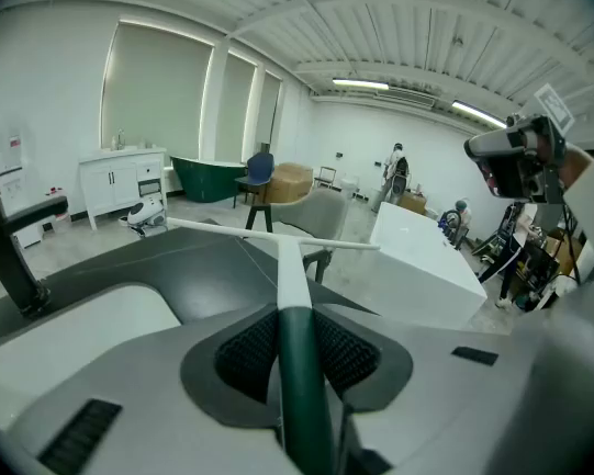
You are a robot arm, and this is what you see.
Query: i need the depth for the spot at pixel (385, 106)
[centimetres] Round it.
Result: 303 centimetres
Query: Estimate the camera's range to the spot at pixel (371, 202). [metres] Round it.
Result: 3.98 metres
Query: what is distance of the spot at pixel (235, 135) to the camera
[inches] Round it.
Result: 116 inches
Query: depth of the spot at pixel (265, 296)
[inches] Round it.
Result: 10 inches
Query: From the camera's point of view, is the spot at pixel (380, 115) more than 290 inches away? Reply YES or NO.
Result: NO
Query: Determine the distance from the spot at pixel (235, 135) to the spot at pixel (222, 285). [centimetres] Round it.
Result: 367 centimetres
